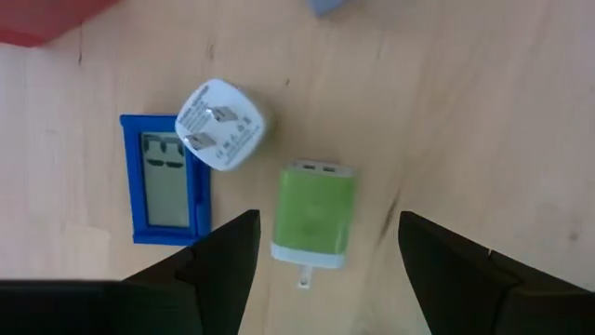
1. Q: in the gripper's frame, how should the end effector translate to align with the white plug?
4.0 cm left, 3.3 cm up
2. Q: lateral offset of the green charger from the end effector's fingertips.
0.4 cm left
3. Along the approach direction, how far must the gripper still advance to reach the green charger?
1.4 cm
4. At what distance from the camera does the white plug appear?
11.1 cm
